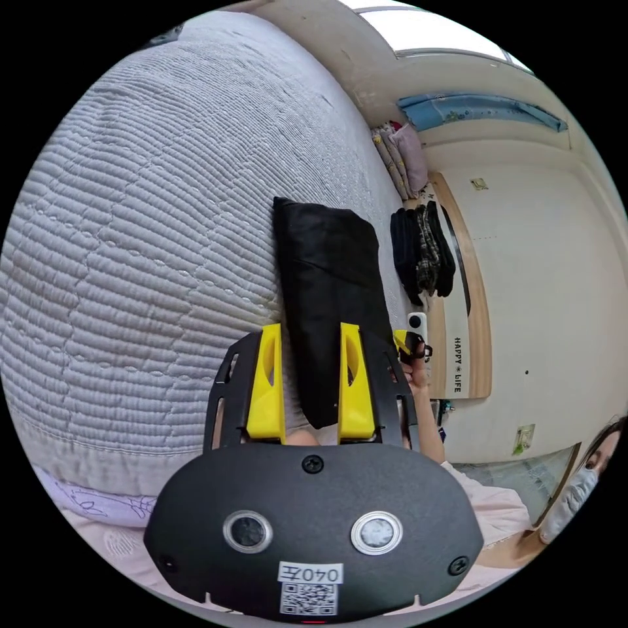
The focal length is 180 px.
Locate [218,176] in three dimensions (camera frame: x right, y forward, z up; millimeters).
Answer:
(-97, 131, 140)

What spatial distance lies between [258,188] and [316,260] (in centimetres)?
11.4

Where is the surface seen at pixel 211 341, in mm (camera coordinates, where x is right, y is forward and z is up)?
(-84, 130, -17)

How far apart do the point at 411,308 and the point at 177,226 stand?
3.899 ft

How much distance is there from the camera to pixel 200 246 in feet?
0.402

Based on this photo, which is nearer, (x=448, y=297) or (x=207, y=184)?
(x=207, y=184)

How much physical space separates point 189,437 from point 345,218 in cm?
27.8

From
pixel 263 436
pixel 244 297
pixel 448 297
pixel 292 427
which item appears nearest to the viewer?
pixel 263 436

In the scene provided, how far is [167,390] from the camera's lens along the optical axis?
0.098 metres

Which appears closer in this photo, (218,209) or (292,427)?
(218,209)

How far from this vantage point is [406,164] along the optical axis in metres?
1.221

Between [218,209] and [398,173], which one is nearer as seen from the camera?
[218,209]

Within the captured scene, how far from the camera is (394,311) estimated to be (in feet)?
2.139

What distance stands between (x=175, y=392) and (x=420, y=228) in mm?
1044

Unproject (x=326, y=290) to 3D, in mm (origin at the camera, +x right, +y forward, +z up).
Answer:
(8, 185, 30)

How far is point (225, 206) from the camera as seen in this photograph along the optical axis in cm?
14.1

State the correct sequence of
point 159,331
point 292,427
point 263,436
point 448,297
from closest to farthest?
point 263,436, point 159,331, point 292,427, point 448,297

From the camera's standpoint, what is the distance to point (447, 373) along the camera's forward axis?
3.749 ft

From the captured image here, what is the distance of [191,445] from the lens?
103 mm

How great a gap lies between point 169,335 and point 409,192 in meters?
2.127

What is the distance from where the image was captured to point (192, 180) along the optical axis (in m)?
0.110

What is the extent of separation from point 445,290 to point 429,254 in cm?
20.5

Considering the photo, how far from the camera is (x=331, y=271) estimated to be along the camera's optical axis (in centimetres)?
19.2
